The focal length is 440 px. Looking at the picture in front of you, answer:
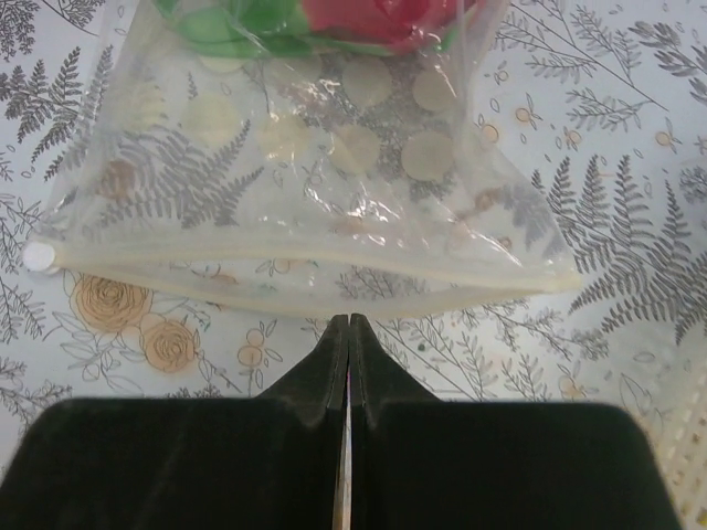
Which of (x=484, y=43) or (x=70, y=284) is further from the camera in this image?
(x=484, y=43)

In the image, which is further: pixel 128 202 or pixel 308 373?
pixel 128 202

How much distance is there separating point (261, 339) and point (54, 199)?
0.134m

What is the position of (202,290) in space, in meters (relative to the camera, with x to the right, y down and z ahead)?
(-0.081, 0.011, 0.232)

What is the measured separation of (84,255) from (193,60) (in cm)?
12.4

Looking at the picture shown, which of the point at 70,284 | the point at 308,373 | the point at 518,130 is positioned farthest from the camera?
the point at 518,130

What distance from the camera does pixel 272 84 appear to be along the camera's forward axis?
246 millimetres

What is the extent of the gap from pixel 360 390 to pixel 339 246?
160 mm

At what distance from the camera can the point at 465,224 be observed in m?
0.246

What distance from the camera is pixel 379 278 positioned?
0.785ft

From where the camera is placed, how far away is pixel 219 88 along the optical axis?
0.798 ft

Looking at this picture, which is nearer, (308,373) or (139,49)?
(308,373)

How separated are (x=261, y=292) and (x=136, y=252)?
70mm

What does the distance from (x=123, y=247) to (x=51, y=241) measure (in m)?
0.038

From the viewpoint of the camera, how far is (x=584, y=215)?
0.252m

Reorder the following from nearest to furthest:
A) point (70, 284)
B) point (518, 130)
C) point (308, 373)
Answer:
1. point (308, 373)
2. point (70, 284)
3. point (518, 130)

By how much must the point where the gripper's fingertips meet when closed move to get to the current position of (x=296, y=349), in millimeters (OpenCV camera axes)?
(-29, 24, 83)

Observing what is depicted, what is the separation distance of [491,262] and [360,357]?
16.2cm

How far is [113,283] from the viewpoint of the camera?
229 mm

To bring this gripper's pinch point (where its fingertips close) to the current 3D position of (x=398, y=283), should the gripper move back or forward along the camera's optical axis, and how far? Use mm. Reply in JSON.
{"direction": "forward", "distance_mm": 91}

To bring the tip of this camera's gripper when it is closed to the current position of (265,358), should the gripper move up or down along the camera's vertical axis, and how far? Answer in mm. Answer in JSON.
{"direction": "down", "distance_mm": 28}

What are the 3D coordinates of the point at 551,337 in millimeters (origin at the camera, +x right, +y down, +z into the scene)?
(111, 38, 243)

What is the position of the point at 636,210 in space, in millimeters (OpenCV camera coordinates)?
(168, -35, 254)

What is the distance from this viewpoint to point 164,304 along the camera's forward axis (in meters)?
0.230

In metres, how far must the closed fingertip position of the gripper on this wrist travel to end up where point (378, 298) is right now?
0.090

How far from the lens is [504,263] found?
245mm

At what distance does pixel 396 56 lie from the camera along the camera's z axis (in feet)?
0.828
